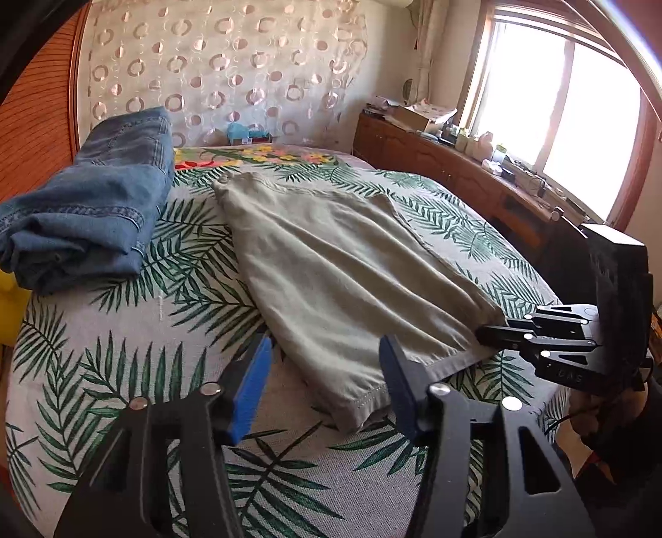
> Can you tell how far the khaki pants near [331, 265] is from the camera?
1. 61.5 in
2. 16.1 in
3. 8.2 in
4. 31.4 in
3
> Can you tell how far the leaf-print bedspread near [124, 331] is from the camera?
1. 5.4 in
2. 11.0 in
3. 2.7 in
1
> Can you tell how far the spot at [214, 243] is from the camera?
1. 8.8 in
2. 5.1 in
1
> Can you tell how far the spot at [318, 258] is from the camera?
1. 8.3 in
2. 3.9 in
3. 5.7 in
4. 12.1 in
1
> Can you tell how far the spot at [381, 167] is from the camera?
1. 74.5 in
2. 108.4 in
1
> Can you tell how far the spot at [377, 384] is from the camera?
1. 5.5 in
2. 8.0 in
1
